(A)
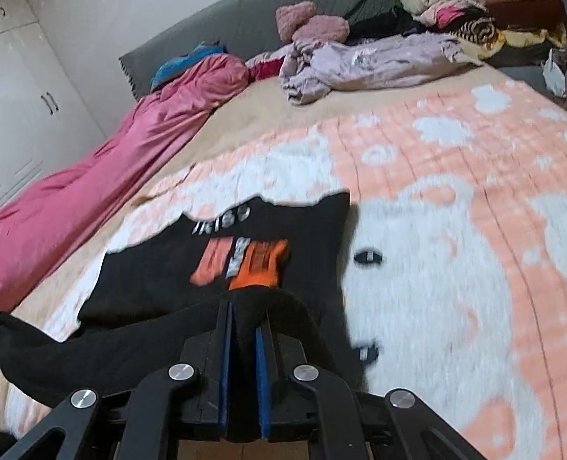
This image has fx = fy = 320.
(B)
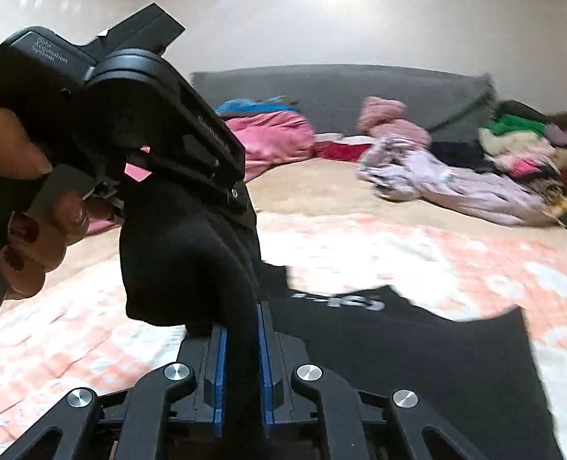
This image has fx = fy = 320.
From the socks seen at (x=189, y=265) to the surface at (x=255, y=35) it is 2.521 m.
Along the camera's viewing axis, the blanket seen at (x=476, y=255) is 0.476 m out.
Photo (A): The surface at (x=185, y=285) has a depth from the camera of 0.363 m.
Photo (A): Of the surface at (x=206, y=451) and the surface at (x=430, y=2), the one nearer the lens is the surface at (x=206, y=451).
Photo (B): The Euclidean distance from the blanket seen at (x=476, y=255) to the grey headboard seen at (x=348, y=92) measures 1.671 m.
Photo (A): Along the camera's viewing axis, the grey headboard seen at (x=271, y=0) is 1.631 m out.
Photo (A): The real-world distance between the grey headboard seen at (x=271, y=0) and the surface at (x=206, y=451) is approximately 2.188 m.
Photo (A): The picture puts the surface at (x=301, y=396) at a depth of 0.071 m.
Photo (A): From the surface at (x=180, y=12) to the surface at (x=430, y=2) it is 1.758 m.
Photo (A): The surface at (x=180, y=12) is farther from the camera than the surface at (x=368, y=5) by 0.353 m.
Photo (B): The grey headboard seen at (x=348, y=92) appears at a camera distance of 1.866 m.
